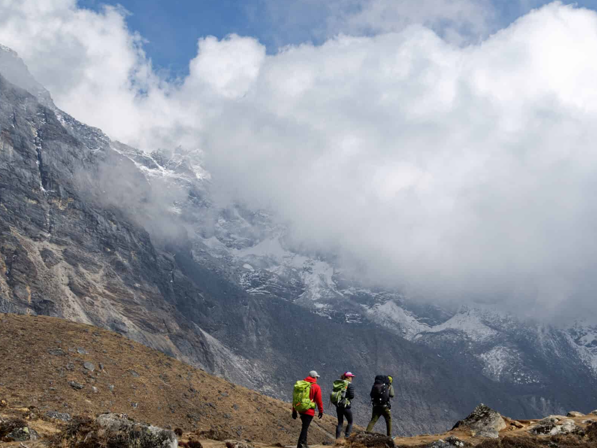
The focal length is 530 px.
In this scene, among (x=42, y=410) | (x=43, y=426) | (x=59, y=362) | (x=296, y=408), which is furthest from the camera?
(x=59, y=362)

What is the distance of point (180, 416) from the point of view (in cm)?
5068

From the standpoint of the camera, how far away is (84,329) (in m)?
56.9

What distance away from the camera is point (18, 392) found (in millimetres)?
38240

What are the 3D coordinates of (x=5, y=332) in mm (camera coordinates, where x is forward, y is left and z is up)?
(49367, 28100, -10427)

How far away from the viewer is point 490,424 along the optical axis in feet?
96.7

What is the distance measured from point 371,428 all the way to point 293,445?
4.41 m

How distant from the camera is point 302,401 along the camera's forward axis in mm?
23646

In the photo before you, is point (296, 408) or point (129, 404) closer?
point (296, 408)

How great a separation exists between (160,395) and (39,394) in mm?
14759

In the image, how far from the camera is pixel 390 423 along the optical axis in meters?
27.1

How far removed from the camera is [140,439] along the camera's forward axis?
44.5 feet

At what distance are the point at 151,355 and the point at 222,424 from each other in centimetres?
1178

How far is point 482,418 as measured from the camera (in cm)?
3028

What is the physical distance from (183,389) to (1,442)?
4367 centimetres

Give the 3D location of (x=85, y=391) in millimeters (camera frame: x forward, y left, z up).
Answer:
(43427, 18000, -14199)

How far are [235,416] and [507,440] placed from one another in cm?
3737

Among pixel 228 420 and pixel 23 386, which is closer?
pixel 23 386

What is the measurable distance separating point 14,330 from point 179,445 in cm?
3810

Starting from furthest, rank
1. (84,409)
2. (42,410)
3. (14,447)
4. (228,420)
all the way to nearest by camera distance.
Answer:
(228,420) > (84,409) > (42,410) > (14,447)

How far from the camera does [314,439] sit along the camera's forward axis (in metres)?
75.8

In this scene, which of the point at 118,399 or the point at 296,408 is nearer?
the point at 296,408

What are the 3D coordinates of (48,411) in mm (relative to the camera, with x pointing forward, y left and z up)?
(32402, 15771, -11882)
